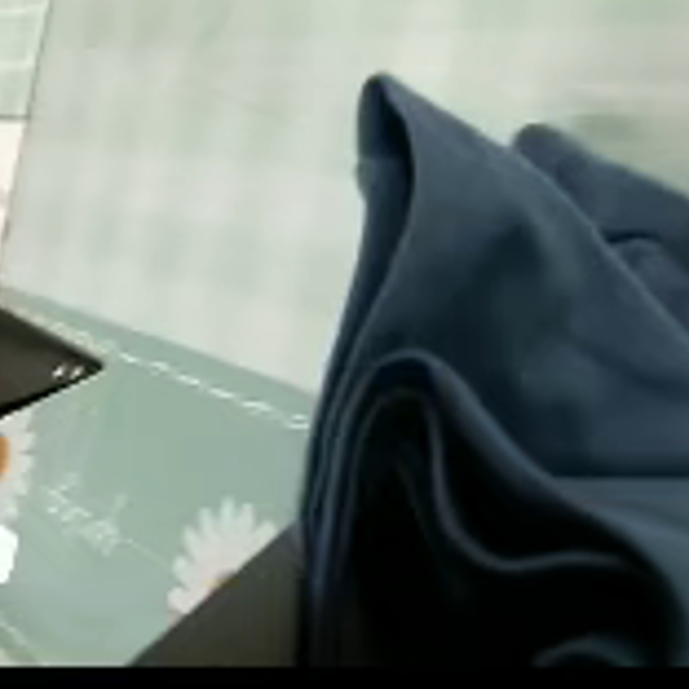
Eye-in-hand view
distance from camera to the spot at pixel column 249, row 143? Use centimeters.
61.6 cm
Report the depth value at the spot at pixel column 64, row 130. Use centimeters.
79.3 cm
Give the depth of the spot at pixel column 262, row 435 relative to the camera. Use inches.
22.6 in
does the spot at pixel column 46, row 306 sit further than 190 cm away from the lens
no
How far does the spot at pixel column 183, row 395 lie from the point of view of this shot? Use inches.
25.0 in
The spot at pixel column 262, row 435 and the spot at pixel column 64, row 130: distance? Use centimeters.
35.7 cm
